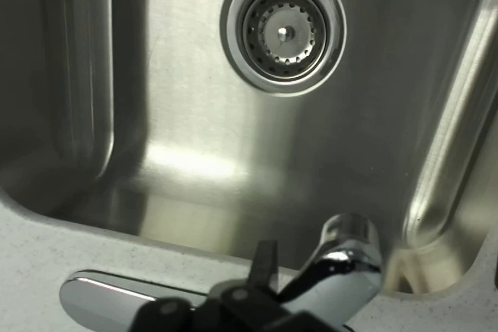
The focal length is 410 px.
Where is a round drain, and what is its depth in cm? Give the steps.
Pixel: (285, 35)
Edges: (226, 46), (342, 46)
Size in pixels = 342 − 226 = 116 px
Physical size ≈ 11.6 cm
Distance from the camera = focal length × physical size ÷ size in pixels = 410 × 11.6 ÷ 116 = 41.0 cm
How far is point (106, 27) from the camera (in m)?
0.388
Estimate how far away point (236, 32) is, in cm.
40.0
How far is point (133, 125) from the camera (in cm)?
43.6
